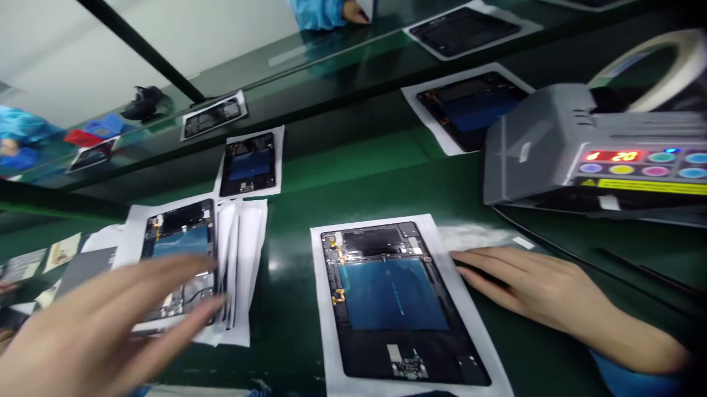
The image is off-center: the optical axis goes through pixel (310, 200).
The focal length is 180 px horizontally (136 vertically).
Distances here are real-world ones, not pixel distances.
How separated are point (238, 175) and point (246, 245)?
0.25 m

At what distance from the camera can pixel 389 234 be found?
0.945 feet

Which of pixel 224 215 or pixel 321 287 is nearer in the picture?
pixel 321 287

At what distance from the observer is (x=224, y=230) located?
12.55 inches

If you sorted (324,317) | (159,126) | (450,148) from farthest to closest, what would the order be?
(159,126), (450,148), (324,317)

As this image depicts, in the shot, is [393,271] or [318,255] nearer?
[393,271]

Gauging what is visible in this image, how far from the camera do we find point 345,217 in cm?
33.1

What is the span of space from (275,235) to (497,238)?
1.149ft

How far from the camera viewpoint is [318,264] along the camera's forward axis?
11.78 inches

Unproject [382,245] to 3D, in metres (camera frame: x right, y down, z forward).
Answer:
(0.115, 0.094, 0.283)

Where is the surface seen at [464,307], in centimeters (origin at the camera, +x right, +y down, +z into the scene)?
(19.4, 17.7, 22.3)

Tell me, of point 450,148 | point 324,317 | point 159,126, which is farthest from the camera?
point 159,126

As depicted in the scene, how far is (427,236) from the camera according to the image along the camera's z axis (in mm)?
271

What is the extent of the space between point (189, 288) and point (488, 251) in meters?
0.41

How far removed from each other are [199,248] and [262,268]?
0.402 ft

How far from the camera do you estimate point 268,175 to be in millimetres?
435

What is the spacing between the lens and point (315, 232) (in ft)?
1.06

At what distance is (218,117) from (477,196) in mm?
815

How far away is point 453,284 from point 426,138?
337 mm

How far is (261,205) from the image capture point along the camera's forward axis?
37.5 centimetres

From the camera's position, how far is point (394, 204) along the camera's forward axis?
0.31m

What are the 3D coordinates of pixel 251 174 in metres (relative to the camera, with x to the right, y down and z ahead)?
(-0.153, -0.091, 0.460)

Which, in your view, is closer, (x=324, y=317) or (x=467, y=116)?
(x=324, y=317)
